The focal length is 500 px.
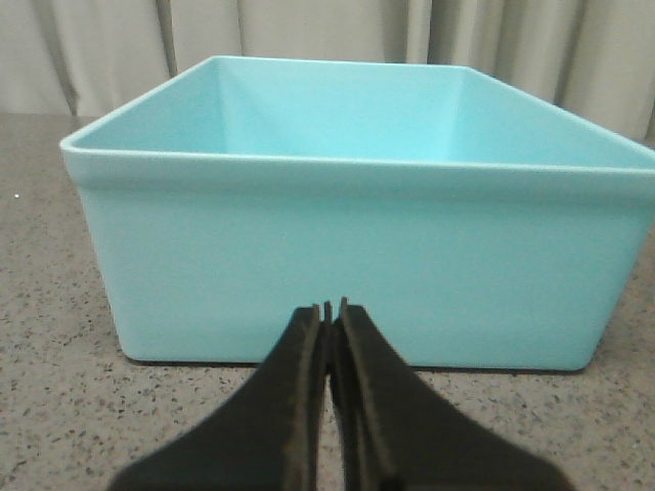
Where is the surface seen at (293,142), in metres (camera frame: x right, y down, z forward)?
(-0.034, -0.079, 0.492)

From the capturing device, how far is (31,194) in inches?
16.22

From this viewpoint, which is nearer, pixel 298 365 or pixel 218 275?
pixel 298 365

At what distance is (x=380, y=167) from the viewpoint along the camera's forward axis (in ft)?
0.605

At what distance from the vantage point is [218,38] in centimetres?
61.4

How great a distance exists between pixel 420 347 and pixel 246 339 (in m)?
0.078

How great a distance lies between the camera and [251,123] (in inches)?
19.09

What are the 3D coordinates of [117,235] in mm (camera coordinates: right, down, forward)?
(-83, 5, 199)

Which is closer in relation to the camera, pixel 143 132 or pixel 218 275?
pixel 218 275

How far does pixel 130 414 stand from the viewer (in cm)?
20.4

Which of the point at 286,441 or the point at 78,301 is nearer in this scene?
the point at 286,441

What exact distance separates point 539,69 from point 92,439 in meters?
0.645

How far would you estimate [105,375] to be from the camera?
0.224 m

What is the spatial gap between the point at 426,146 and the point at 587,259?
0.306m

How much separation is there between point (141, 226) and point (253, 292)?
5.2cm

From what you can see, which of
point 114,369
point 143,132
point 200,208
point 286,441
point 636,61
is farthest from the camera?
point 636,61

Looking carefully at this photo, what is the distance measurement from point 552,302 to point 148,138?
0.724 ft

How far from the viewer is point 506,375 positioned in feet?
0.767

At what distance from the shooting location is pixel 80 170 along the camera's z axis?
18.5 centimetres

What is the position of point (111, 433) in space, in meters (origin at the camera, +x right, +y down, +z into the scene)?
(-0.084, 0.081, 0.196)

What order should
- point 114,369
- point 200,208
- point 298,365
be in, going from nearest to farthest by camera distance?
point 298,365 → point 200,208 → point 114,369

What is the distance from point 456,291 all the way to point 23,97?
66.6 centimetres

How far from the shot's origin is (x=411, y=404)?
7.5 centimetres
